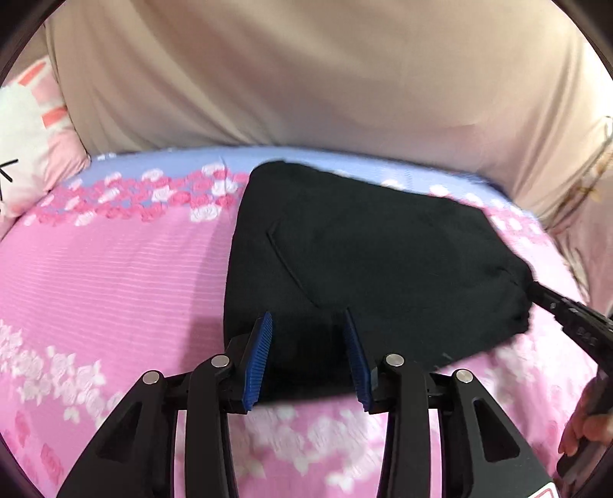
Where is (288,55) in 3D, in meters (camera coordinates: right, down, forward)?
(-0.024, -0.260, 0.224)

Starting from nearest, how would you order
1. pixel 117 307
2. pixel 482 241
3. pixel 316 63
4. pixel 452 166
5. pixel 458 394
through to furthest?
pixel 458 394, pixel 117 307, pixel 482 241, pixel 316 63, pixel 452 166

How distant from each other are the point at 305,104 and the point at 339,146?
104 millimetres

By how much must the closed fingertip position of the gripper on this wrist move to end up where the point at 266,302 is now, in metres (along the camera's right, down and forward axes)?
(-0.026, -0.006, 0.018)

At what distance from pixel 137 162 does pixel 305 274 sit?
1.354 ft

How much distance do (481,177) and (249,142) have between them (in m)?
0.55

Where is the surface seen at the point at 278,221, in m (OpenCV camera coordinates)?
(-0.024, -0.030, 0.197)

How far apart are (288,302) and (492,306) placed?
0.17 meters

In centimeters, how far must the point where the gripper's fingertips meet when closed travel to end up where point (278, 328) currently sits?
2.0

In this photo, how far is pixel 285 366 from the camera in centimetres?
12.6

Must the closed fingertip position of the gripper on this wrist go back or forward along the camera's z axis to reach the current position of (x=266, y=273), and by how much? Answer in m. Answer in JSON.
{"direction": "forward", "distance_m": 0.033}

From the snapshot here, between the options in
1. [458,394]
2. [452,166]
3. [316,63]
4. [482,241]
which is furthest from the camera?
[452,166]

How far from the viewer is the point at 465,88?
0.23 metres

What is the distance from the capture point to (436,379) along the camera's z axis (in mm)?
71

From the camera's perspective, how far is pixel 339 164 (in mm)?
386

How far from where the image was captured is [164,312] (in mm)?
169

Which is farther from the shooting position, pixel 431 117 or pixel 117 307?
pixel 431 117

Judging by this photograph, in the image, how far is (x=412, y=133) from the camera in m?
0.33

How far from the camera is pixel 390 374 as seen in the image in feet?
0.23

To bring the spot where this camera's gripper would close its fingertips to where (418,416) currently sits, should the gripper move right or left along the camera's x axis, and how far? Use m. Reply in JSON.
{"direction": "right", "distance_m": 0.031}

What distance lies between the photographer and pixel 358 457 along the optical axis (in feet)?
0.38

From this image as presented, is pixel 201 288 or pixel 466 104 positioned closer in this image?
pixel 201 288

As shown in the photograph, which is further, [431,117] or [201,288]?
[431,117]

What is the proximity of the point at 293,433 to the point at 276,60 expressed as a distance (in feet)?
1.28

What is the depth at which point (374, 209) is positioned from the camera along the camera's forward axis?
220mm

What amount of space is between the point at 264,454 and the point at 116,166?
50.5 cm

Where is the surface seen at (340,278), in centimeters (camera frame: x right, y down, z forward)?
(2.4, 1.5, 16.8)
